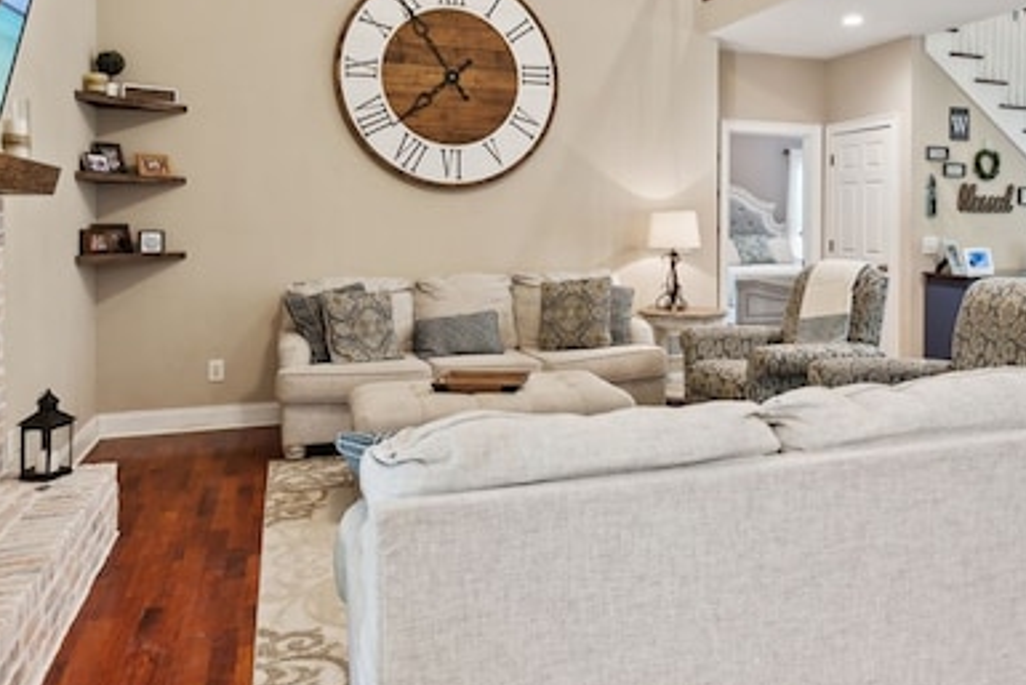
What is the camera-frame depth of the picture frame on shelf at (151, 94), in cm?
479.1
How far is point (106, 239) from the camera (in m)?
4.703
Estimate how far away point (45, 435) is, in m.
3.082
